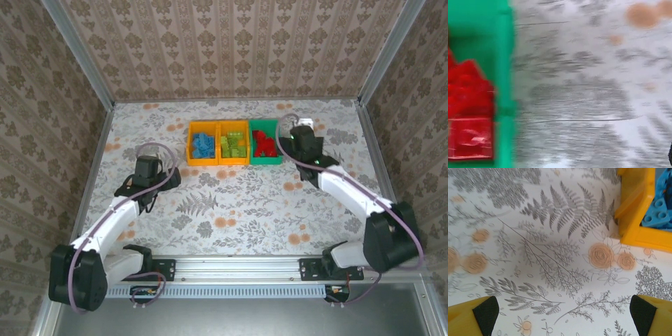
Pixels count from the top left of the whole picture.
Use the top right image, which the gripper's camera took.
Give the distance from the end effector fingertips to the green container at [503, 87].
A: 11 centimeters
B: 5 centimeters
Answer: A
